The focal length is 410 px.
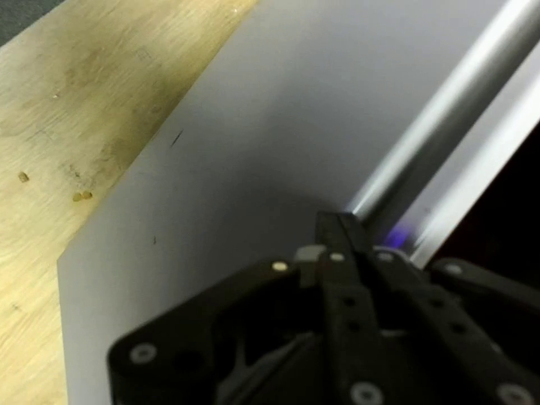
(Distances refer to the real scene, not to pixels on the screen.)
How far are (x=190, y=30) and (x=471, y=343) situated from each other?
408 mm

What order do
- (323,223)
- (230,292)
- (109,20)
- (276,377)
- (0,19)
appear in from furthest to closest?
(0,19) > (109,20) > (323,223) > (230,292) > (276,377)

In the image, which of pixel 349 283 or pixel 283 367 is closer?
pixel 283 367

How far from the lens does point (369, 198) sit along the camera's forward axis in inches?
6.41

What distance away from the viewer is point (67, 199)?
416 millimetres

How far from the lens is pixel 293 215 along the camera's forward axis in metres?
0.185

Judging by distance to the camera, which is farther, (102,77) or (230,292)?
(102,77)

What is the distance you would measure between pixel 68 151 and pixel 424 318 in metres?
0.394

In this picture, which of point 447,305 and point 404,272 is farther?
point 404,272

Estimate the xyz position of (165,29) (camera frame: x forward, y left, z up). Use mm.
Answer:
(406, 104, 172)

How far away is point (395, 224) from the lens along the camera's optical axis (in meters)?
0.155

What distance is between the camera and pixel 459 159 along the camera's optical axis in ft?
0.493

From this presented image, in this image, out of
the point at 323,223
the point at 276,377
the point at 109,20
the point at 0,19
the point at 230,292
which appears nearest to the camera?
the point at 276,377

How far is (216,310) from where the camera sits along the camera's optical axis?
10.0 centimetres

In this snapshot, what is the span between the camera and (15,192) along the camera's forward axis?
15.38 inches

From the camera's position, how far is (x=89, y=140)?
40.7 cm

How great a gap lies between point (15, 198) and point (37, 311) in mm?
133

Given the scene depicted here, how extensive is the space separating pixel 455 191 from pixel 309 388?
9.8cm

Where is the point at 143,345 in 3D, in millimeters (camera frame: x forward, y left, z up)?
(88, 27, -31)

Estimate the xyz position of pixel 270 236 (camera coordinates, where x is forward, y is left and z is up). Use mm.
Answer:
(189, 0, -16)

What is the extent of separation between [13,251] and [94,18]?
243mm

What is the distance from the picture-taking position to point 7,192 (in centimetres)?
38.8

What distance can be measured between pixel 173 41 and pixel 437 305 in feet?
1.279
